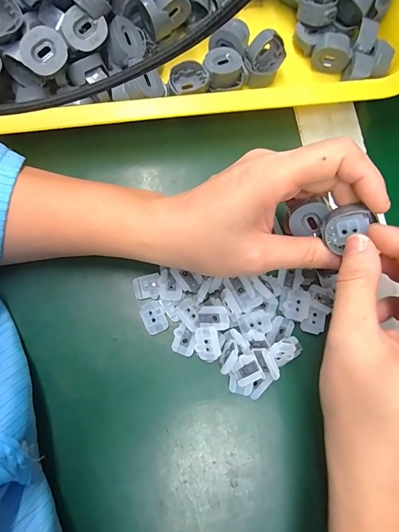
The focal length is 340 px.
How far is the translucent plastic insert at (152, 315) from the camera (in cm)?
23.4
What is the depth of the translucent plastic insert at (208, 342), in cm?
22.4
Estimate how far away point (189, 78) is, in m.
0.246
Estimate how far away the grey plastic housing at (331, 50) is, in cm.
26.2
